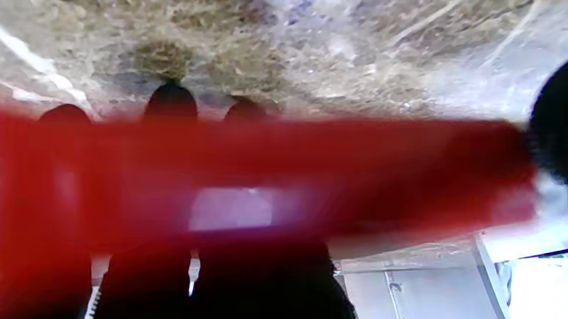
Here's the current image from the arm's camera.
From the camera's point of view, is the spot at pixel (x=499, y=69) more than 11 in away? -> Nope
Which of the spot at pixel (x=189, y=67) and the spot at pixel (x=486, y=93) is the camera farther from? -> spot at pixel (x=486, y=93)
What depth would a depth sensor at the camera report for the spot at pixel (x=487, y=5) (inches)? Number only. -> 4.7
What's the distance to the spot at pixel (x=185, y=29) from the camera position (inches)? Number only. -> 4.1
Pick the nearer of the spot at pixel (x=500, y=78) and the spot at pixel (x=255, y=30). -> spot at pixel (x=255, y=30)
